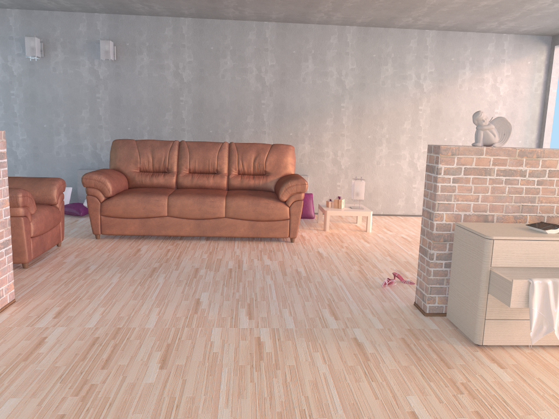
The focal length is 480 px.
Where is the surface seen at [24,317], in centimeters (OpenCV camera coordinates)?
(-147, 62, 279)

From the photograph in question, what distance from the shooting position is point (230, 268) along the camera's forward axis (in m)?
3.92

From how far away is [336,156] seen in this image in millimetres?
6499

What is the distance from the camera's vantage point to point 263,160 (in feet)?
17.7

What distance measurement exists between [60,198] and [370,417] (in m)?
3.46

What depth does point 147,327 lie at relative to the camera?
2.71m

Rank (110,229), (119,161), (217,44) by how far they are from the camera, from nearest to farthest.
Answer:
(110,229) < (119,161) < (217,44)

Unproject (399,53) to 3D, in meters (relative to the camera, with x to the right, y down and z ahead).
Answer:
(1.57, -2.04, 6.33)

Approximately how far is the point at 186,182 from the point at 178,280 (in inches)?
74.9

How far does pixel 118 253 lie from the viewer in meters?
4.25

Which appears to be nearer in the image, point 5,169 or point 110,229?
point 5,169

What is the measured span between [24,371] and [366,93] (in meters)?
5.30

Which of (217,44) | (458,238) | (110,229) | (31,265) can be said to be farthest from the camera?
(217,44)

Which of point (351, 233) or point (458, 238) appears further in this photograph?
point (351, 233)

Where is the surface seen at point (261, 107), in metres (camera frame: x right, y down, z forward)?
(-0.24, -1.34, 6.32)

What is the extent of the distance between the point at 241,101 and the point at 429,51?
256 centimetres

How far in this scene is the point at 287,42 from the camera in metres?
6.21

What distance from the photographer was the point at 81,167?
629cm

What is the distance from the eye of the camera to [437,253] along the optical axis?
2.96m

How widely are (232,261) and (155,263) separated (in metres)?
0.63

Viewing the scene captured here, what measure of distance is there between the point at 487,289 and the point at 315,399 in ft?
3.69

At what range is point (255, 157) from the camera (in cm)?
542

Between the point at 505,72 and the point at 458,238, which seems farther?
the point at 505,72
